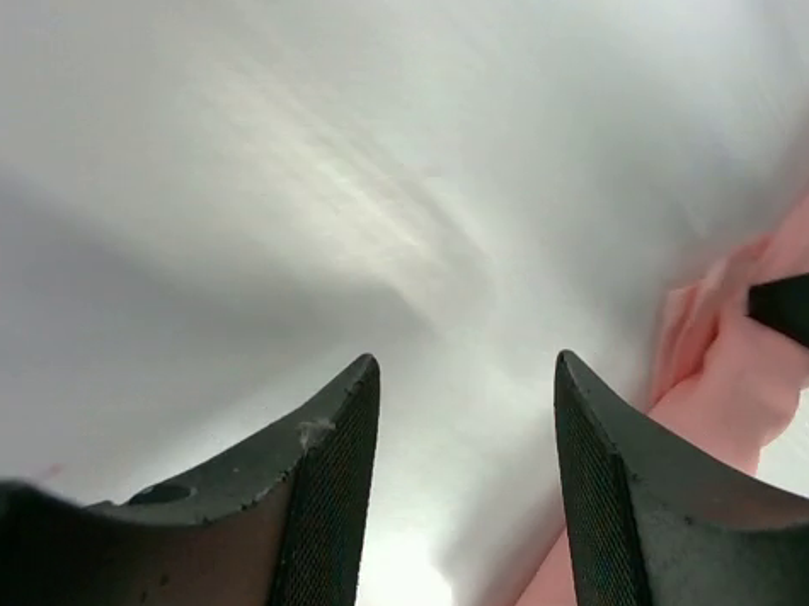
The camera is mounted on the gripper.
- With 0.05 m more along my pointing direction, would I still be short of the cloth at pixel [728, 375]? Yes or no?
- no
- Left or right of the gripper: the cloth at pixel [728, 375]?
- right
